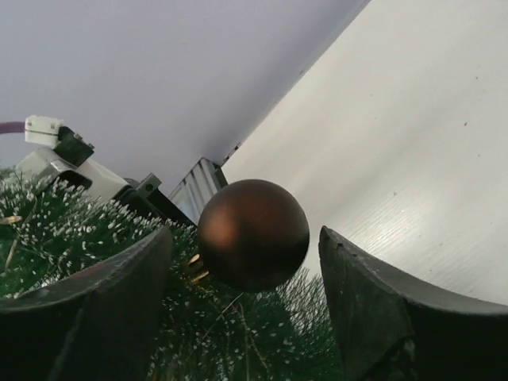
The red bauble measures 0.048 metres across.
